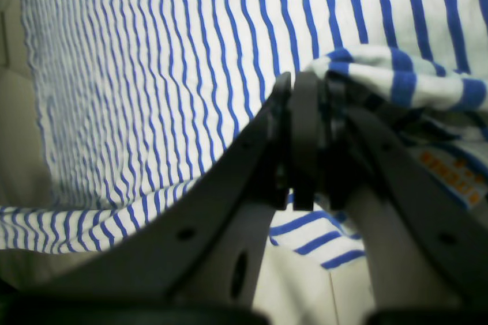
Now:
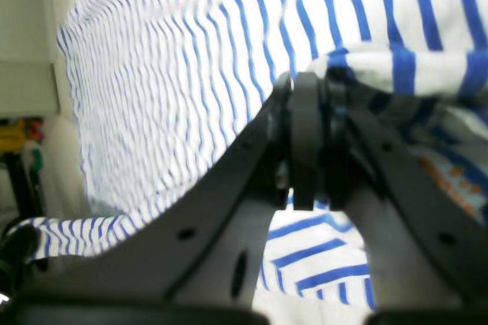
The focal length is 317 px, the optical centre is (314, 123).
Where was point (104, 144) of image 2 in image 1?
[70, 95]
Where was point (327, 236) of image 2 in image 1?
hidden
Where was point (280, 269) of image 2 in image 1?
hidden
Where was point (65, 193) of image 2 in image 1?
[12, 155]
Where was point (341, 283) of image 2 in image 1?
hidden
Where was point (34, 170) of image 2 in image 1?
out of view
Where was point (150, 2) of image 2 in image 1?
out of view
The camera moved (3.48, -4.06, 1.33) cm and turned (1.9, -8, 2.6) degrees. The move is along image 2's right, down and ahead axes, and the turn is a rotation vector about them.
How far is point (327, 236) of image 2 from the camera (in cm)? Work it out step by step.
In image 1: hidden, so can't triangulate
Estimated depth ≈ 18.9 cm
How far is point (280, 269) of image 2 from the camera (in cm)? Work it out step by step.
In image 1: hidden, so can't triangulate
Estimated depth ≈ 22.0 cm
